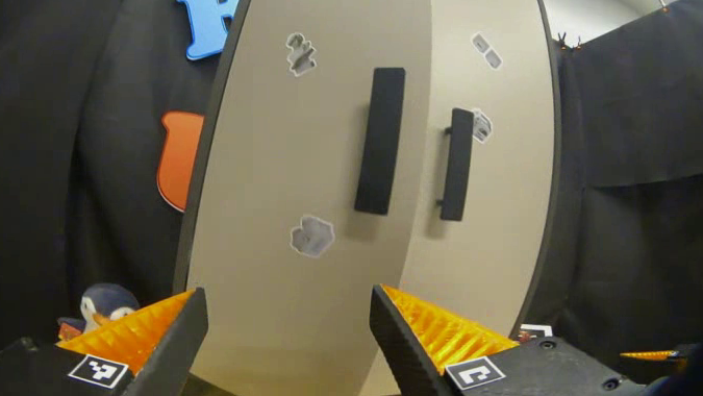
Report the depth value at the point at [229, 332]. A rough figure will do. 36 cm
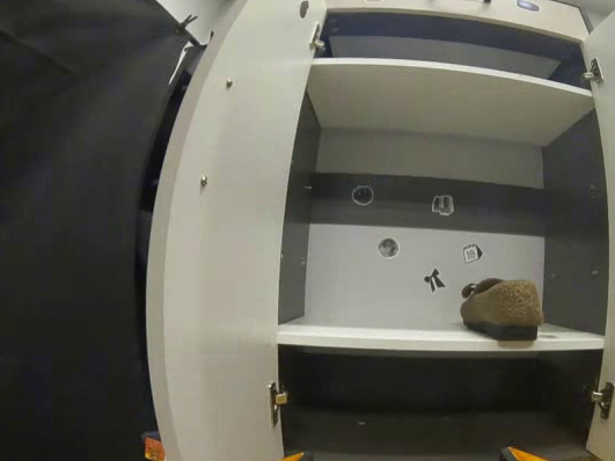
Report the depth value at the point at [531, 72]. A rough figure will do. 64 cm
